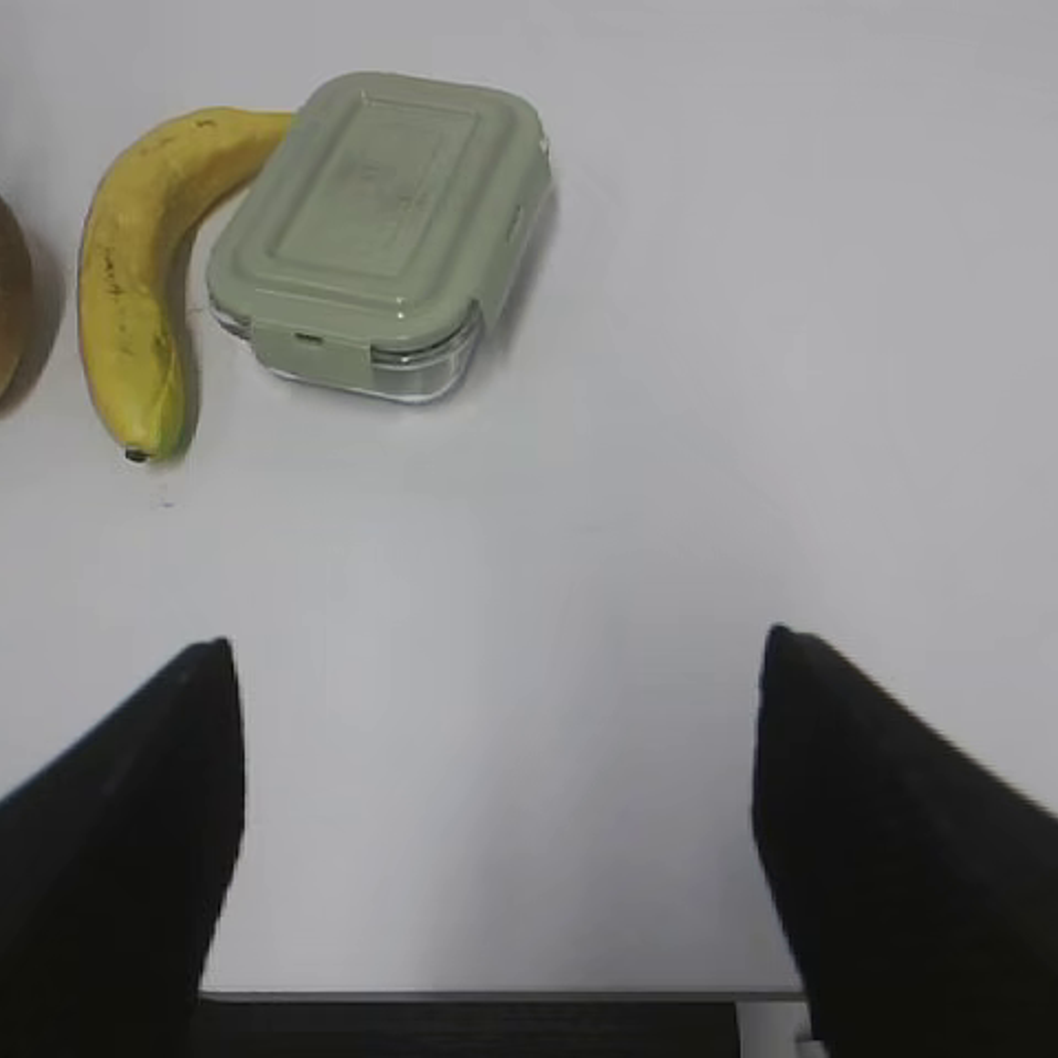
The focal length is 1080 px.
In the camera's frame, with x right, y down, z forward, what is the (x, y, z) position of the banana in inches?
[-5.7, -3.5, 16.9]
